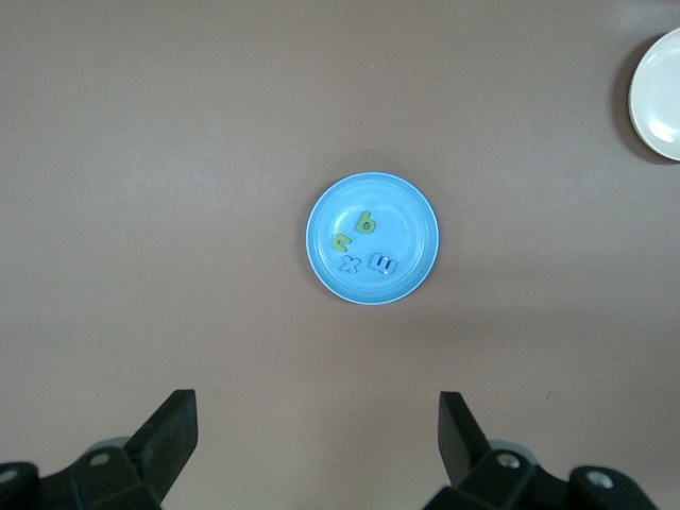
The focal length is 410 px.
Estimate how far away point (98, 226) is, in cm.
62.9
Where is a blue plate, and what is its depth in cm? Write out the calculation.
Position in the image: (372, 227)
Opposite edges: (306, 238), (438, 238)
Size in pixels = 438 − 306 = 132 px
True size ≈ 19.9 cm
Distance from the camera = focal length × true size / size in pixels = 410 × 19.9 / 132 = 61.8 cm
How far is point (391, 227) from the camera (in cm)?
63.8
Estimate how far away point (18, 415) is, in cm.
65.4
